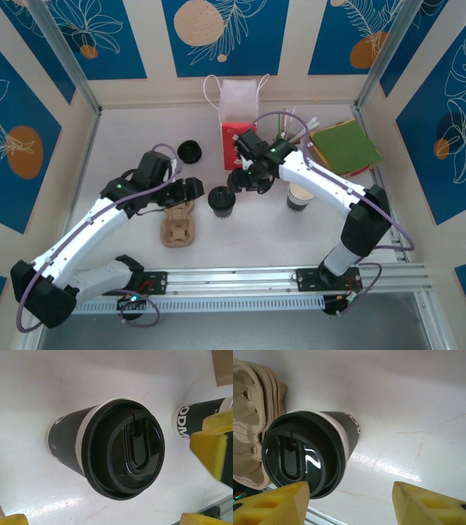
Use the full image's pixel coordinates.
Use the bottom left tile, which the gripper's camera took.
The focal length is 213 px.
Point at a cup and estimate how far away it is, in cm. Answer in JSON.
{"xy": [110, 448], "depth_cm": 16.2}
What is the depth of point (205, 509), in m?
0.522
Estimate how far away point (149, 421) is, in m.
0.180
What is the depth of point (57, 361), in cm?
26.7
